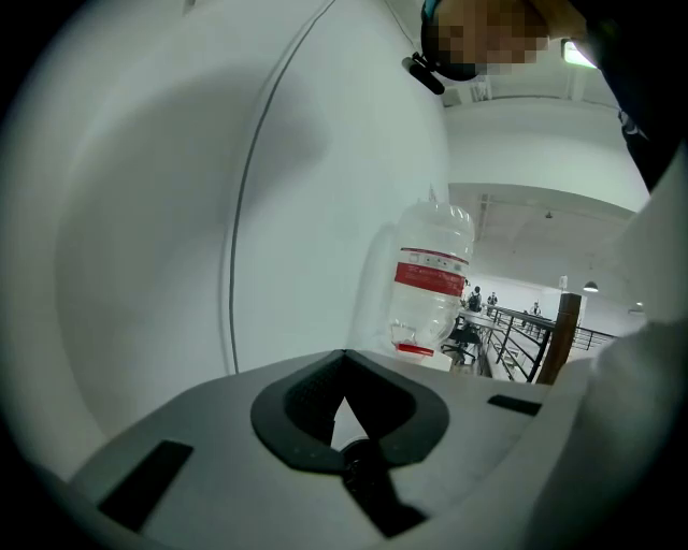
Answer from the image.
how far is pixel [352, 188] from pixel [302, 125] in real life
Use meters.
=> 0.168 meters
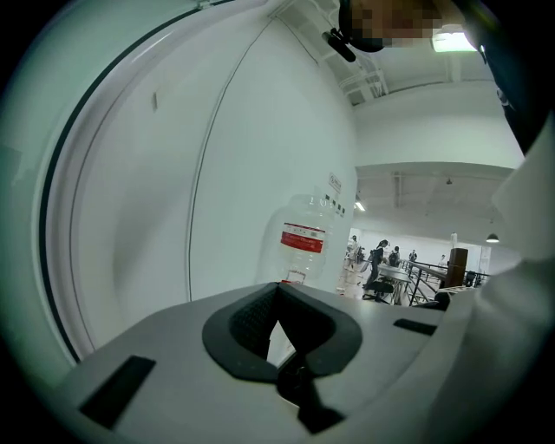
how far is pixel [261, 119] from pixel [390, 211] in real life
Use meters.
=> 5.607 meters
